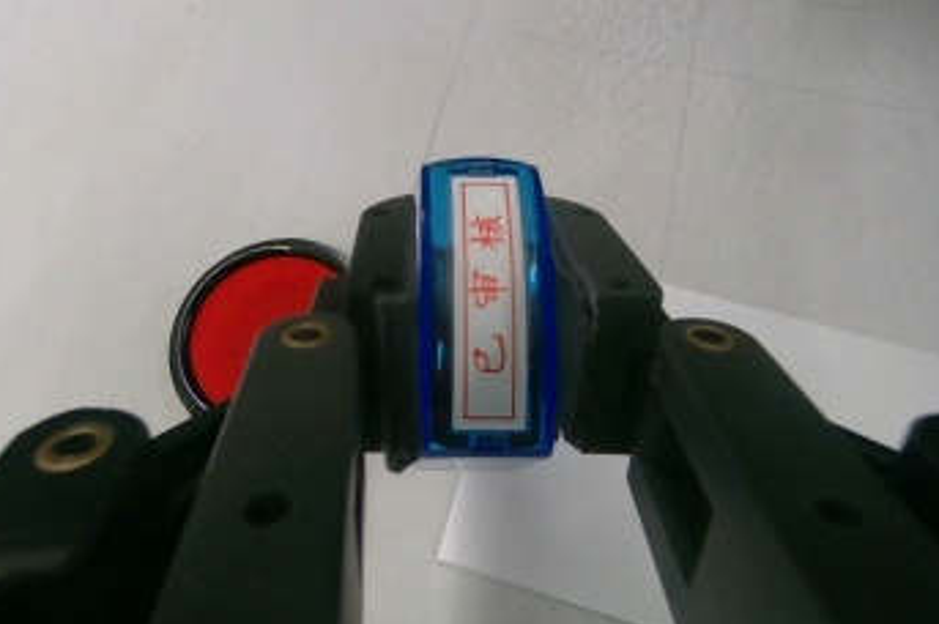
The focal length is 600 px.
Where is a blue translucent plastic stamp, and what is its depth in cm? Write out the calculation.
Pixel: (485, 239)
Edges: (487, 160), (487, 455)
Size in pixels = 455 - 160 = 295 px
Real size ≈ 5.3 cm
Depth = focal length × real size / size in pixels = 600 × 5.3 / 295 = 10.8 cm
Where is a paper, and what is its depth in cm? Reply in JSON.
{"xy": [546, 532], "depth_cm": 17.5}
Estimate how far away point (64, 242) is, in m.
0.216
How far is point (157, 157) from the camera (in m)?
0.227
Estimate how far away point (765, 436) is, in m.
0.062
